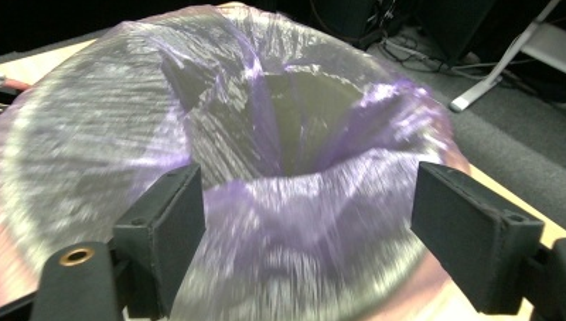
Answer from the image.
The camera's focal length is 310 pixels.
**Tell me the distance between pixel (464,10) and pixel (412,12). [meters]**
It's about 0.457 m.

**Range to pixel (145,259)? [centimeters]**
I'd say 6.5 cm.

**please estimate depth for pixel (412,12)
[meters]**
1.889 m.

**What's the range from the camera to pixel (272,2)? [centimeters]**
158.3 cm from the camera.

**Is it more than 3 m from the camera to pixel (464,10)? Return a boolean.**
False

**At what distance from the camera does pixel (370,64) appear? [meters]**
I'd say 0.213 m.

